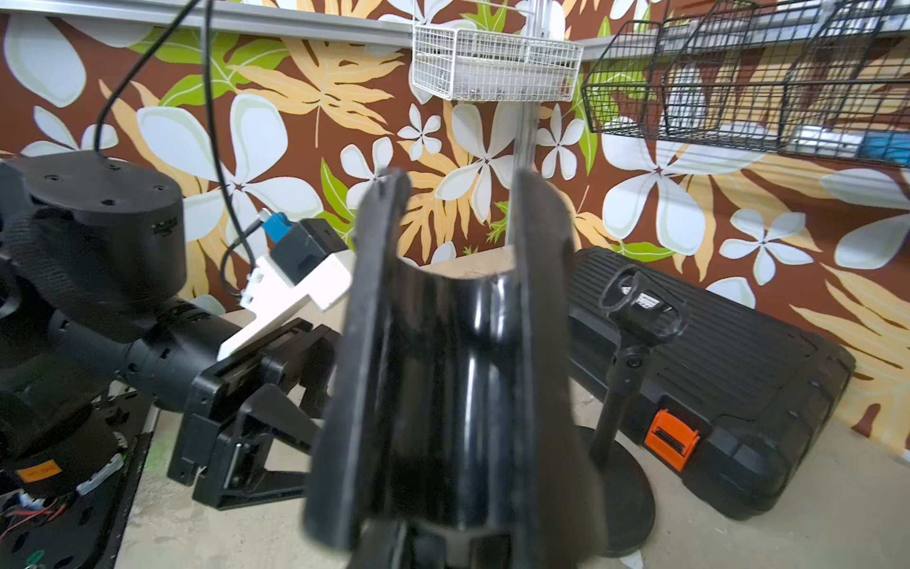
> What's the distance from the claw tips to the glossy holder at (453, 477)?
The gap is 4.1 cm.
